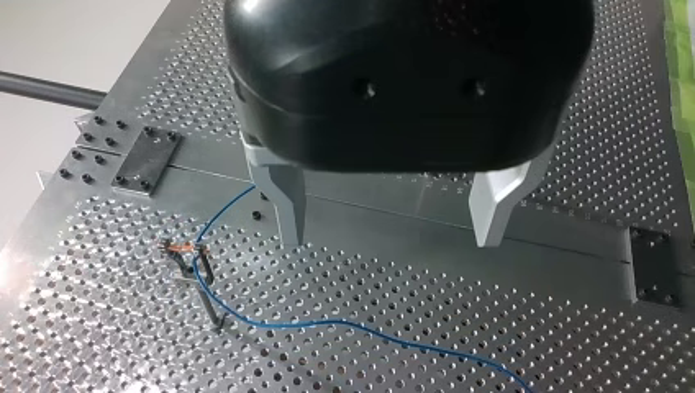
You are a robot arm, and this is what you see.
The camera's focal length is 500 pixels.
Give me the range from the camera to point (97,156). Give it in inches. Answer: Around 24.7 in.
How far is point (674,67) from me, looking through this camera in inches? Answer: It's about 31.0 in away.
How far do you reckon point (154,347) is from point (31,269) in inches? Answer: About 6.7 in.
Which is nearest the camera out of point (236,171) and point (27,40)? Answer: Point (236,171) is in front.
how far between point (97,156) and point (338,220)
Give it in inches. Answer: roughly 12.4 in
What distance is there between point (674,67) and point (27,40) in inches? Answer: 71.5 in or so.
